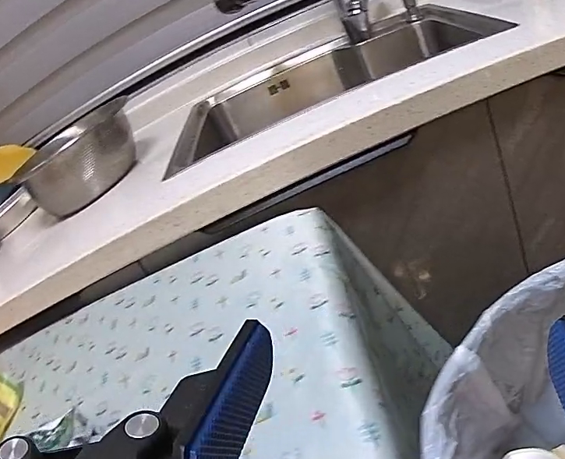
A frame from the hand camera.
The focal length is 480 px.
Give me the range from the camera to the spot at pixel (502, 231). Use cm.
66.4 cm.

What distance is there between the spot at pixel (502, 231) and the spot at pixel (82, 368) (cm)?
60.8 cm.

Report the depth difference of the spot at pixel (178, 33) with respect to the spot at pixel (418, 31). Use cm.
15.9 cm.

Compute the depth of the spot at pixel (435, 314) in camera coordinates. Use cm.
73.0 cm.

Camera-wise, the spot at pixel (82, 368) or the spot at pixel (365, 241), which is closer?
The spot at pixel (82, 368).

Tell me the distance from the viewpoint to the spot at pixel (260, 153). Use cm.
60.4 cm.

